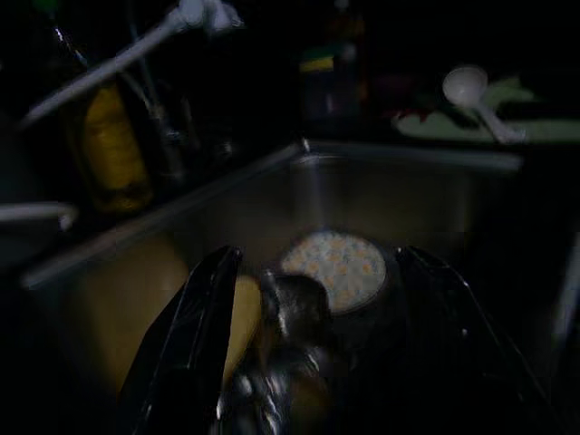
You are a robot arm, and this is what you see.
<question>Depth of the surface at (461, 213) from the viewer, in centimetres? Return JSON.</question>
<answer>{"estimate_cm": 54.2}</answer>
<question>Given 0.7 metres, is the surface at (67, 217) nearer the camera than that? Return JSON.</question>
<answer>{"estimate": true}</answer>
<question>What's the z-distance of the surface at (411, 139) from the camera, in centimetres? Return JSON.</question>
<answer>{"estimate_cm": 59.1}</answer>
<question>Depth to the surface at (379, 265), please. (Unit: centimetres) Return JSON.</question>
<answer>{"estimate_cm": 64.9}</answer>
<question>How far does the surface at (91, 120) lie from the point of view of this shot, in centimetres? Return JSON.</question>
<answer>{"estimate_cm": 46.9}</answer>
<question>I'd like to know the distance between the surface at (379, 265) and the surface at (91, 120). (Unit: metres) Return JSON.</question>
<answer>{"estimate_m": 0.492}</answer>
